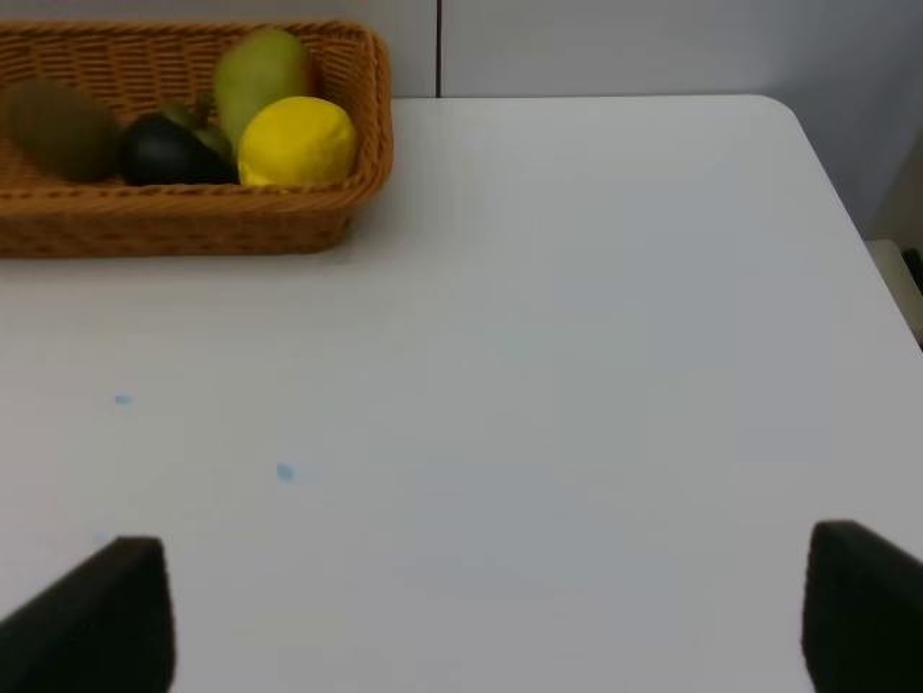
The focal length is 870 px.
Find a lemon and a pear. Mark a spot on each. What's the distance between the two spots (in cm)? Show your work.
Lemon: pixel (299, 140), depth ≈ 50.7 cm
Pear: pixel (270, 68), depth ≈ 54.7 cm
Difference in the image plane ≈ 6.0 cm
Depth difference = 54.7 − 50.7 = 4.0 cm
Total distance = √(difference in the image plane² + depth difference²) = √(6.0² + 4.0²) = 7.2 cm
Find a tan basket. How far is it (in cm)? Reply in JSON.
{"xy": [133, 65], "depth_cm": 60.9}
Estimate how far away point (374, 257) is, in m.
0.547
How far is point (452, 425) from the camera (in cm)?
45.7
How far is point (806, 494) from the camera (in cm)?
43.5
